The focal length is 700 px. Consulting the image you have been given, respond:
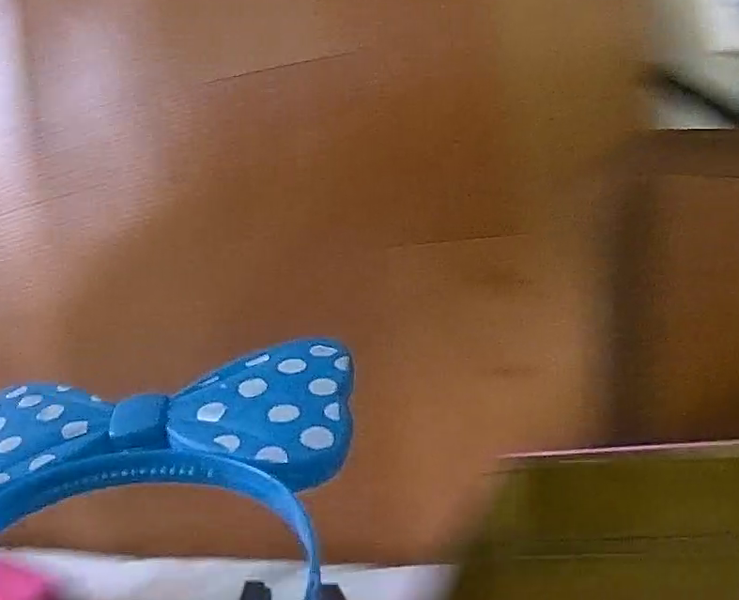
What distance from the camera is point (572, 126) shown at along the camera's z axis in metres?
0.376

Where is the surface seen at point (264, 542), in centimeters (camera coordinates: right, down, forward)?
(-7.0, 16.1, 44.4)

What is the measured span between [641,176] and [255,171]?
218 millimetres

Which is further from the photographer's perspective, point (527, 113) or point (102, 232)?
point (102, 232)

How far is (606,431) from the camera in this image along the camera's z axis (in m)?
0.390

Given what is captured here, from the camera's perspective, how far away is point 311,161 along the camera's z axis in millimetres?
401

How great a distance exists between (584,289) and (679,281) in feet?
0.183

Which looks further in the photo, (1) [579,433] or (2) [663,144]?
(1) [579,433]

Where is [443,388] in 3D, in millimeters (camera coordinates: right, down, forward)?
(44, 52, 415)

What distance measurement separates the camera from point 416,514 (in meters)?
0.424

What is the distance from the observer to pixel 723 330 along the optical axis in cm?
36.2

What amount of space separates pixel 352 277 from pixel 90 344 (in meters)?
0.181

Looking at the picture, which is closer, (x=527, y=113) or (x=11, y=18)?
(x=527, y=113)

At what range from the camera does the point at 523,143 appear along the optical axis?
0.382 metres

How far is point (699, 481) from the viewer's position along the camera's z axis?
13.96 inches

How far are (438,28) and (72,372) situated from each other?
32.1cm

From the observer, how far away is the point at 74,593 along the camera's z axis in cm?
40.3

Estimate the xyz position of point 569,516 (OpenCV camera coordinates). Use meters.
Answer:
(0.116, 0.119, 0.375)

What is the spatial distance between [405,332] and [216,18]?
0.735 feet

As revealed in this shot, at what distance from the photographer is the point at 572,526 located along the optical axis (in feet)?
1.233

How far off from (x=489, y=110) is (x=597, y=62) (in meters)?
0.070
